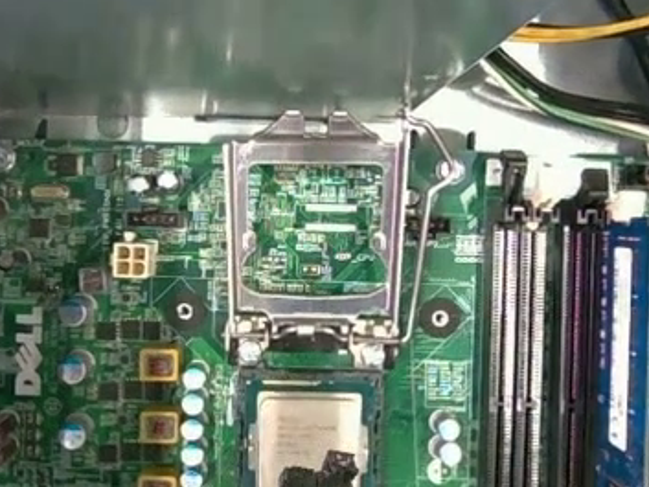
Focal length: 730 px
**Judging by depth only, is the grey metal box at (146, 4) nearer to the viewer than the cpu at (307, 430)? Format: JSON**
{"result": true}

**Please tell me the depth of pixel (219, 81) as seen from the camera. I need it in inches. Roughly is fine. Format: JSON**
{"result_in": 6}

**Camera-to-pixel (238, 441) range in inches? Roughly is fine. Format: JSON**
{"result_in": 8}

